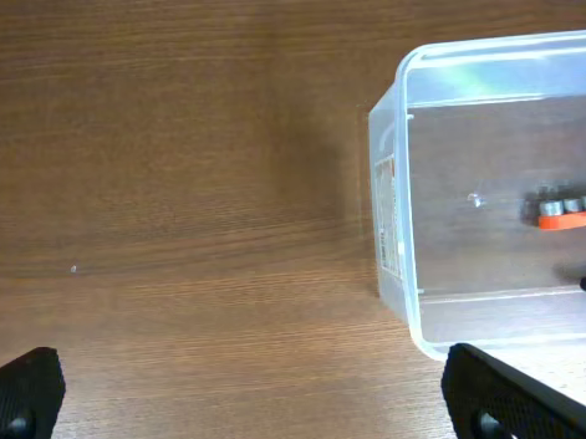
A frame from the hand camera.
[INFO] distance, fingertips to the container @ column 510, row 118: 34 cm.
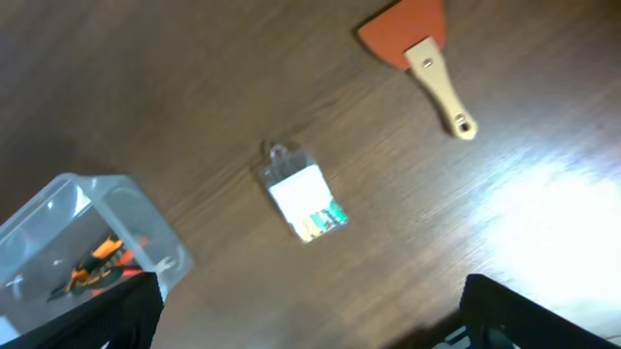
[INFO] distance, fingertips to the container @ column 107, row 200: 35 cm.
